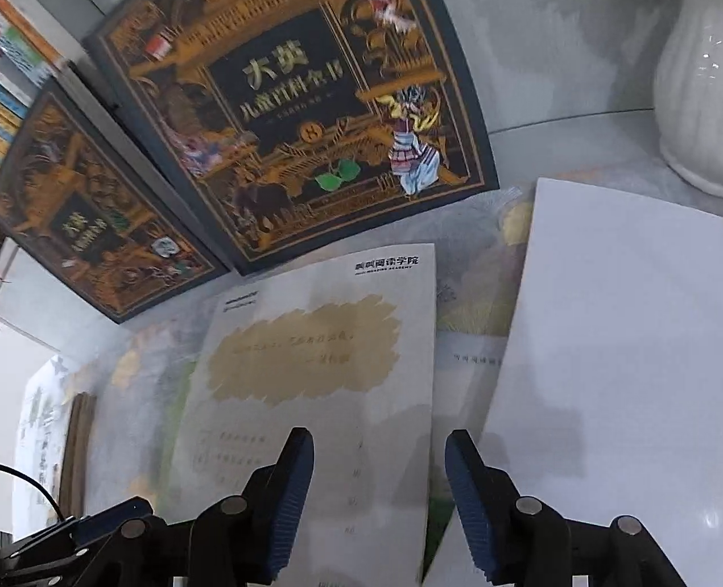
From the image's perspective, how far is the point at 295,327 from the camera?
0.203 m

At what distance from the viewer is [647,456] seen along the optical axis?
8.9cm

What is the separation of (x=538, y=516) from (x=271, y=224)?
218 millimetres

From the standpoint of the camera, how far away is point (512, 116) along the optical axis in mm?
232

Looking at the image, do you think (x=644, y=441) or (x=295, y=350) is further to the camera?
(x=295, y=350)

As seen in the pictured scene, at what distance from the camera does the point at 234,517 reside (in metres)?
0.066

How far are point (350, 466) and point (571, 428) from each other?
0.314 feet

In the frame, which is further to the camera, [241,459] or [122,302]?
[122,302]

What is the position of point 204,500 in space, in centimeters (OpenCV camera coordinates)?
(-9.0, 11.2, 15.9)

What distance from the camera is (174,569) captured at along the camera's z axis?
0.056 meters

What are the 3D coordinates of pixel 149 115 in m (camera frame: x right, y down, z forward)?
(-0.129, -0.115, 0.171)

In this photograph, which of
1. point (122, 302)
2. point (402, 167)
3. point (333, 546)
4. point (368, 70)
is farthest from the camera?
point (122, 302)

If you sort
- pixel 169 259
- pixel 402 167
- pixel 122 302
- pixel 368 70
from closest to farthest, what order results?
pixel 368 70
pixel 402 167
pixel 169 259
pixel 122 302

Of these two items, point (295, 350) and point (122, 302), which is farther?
point (122, 302)

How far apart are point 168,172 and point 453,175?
0.181 meters

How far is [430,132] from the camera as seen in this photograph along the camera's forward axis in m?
0.184

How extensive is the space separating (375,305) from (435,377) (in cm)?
5.2

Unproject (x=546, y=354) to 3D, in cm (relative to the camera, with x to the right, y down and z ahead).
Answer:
(7.7, 2.3, 13.1)

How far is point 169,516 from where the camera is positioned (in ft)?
0.546

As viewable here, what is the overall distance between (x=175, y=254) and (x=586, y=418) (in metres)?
0.296

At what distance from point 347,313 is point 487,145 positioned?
0.127 metres

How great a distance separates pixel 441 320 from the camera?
0.556 feet

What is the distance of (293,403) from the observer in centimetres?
17.3
